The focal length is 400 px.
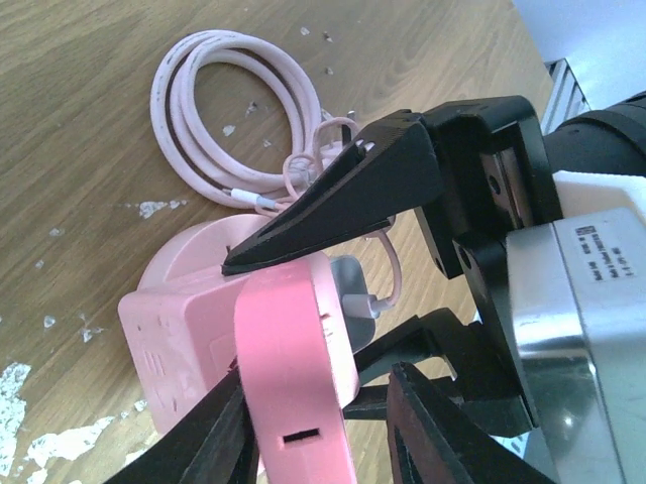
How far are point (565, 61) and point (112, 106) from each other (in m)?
0.64

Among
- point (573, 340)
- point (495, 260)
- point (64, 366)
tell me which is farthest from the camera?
point (64, 366)

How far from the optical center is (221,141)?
0.753 feet

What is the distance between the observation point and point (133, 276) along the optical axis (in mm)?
191

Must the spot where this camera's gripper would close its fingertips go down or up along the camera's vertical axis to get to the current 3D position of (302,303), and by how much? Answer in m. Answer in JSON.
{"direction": "up", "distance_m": 0.022}

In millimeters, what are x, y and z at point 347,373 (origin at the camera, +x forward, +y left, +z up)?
(149, -10, -48)

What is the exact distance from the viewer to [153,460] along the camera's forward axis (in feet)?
0.18

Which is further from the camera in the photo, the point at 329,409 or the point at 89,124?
the point at 89,124

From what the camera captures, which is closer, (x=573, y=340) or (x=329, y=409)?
(x=573, y=340)

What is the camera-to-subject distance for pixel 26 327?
0.537 ft

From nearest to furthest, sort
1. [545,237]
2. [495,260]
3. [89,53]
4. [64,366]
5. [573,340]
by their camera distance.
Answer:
[573,340] < [545,237] < [495,260] < [64,366] < [89,53]

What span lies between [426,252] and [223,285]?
242 millimetres

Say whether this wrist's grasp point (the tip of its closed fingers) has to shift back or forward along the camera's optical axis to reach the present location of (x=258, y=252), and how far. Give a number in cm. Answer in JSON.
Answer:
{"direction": "forward", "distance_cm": 3.4}

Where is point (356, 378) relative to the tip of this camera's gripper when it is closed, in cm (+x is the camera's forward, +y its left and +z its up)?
(5.7, -1.3, -1.7)

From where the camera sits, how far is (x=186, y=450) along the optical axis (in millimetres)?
58

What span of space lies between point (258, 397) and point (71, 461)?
14.4 centimetres

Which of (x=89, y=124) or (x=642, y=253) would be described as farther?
(x=89, y=124)

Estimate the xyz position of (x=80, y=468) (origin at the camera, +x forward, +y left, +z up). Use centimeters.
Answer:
(16.8, 10.4, -9.6)

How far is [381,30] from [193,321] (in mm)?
315

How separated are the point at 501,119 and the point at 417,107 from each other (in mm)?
266

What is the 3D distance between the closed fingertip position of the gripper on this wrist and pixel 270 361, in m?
0.02

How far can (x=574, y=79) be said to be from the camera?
1.966 feet

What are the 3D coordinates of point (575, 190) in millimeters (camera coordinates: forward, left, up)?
(100, -65, 14)

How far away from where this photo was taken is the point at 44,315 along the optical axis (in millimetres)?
168

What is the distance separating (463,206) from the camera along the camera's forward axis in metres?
0.13

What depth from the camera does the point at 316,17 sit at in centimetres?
28.9
